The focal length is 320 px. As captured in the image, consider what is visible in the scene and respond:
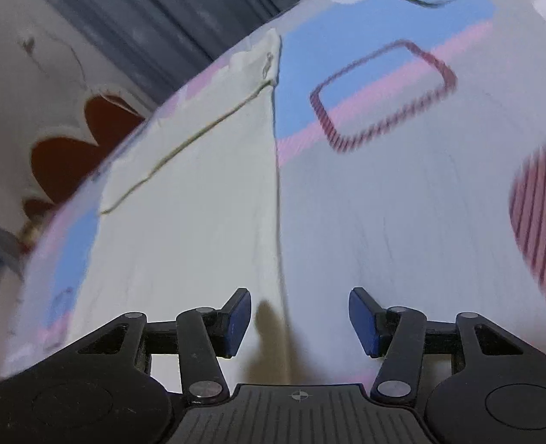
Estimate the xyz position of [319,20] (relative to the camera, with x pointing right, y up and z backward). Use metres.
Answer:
(0.069, 0.322, -0.433)

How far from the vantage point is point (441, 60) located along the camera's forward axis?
0.22m

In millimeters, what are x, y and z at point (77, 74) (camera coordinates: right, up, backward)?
(-1092, 797, -1380)

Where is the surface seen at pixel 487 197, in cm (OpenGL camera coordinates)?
(12.0, 1.4, -15.0)

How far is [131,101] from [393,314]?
1.75 meters

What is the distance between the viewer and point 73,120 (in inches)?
60.83

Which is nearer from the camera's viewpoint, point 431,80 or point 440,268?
point 440,268

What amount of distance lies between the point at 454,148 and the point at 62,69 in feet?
6.30

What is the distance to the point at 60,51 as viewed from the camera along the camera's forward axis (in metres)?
1.27

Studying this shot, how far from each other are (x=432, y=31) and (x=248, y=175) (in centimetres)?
24.1

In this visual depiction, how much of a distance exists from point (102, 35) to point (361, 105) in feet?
4.94

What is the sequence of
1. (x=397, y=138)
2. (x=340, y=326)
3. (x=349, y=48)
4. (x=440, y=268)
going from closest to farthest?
(x=440, y=268)
(x=340, y=326)
(x=397, y=138)
(x=349, y=48)

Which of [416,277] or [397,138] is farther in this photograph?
[397,138]

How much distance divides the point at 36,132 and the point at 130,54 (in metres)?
0.89

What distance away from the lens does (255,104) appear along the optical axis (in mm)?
390

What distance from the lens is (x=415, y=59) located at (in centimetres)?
24.5

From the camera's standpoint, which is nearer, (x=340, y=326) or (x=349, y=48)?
(x=340, y=326)

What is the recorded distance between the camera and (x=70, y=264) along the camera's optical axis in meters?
0.59

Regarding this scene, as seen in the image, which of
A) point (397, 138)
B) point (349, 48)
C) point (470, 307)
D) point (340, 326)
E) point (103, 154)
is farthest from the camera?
point (103, 154)

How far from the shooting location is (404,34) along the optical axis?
274 mm

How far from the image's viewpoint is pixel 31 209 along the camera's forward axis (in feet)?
6.46

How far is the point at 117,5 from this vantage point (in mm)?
1074

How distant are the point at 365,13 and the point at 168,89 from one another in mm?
1324
